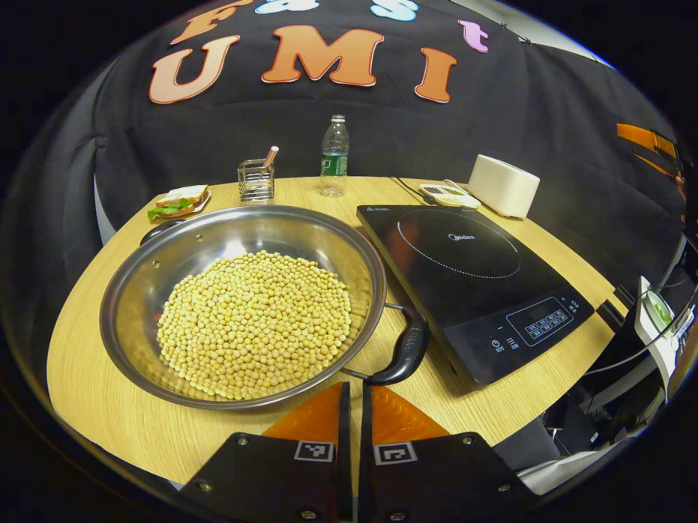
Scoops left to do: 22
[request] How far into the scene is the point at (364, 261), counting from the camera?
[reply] It's roughly 0.242 metres from the lens.
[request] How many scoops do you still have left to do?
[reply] I have 22 scoops left to do.
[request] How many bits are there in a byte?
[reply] Eight bits.
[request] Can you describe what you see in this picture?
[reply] A wooden table holds a metal pan of round, pale yellow beans beside a black cooktop, with a sandwich, a bottle and a white appliance behind them and colourful letters on a dark backdrop.
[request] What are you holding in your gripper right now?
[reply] My gripper isn't holding anything.
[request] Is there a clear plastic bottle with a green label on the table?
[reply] Yes, there is.
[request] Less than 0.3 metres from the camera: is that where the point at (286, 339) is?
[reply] yes
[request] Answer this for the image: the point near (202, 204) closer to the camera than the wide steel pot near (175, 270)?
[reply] no
